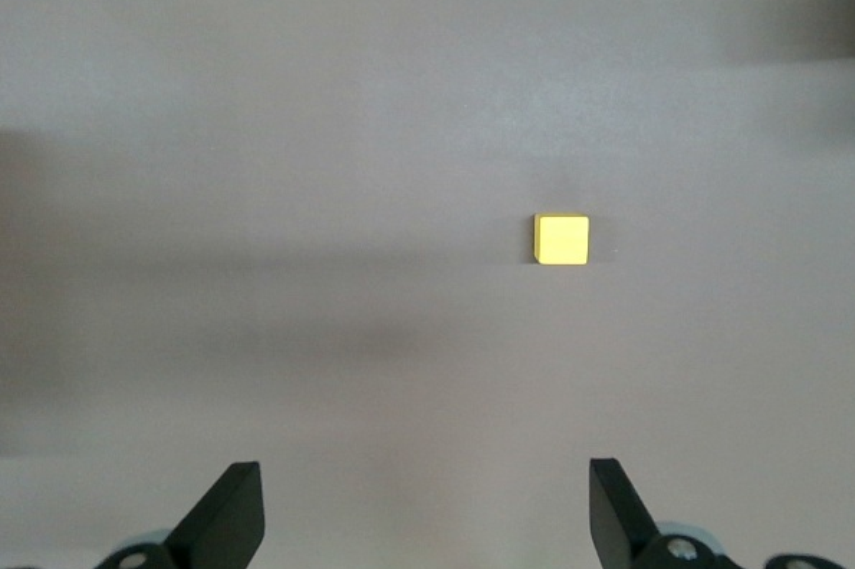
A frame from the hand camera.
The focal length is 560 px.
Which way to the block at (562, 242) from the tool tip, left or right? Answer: Hmm, right.
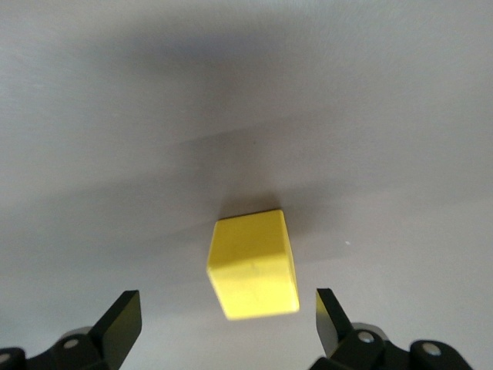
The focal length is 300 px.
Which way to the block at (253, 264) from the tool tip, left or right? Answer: Hmm, right.
